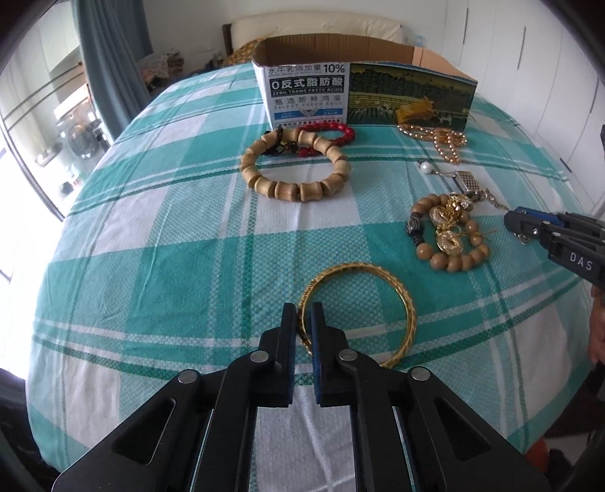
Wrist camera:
Input: Say which is nearer to the lens: the point at (231, 108) or the point at (369, 298).
Output: The point at (369, 298).
Input: What is the depth value of the point at (182, 103)? A rough figure will do.
Output: About 349 millimeters.
Input: In this picture, how far from the camera is the point at (124, 160)? A rough figure will do.
Output: About 250 millimeters.
Input: what depth is the point at (345, 271) at
A rough figure will do.
Output: About 141 millimeters.
Input: Is the point at (477, 316) nearer the camera than the point at (160, 191), or is it the reverse?
Output: The point at (477, 316).
Input: how far is it the point at (182, 103) to the point at (345, 271)
A rough figure will do.
Output: About 449 millimeters.
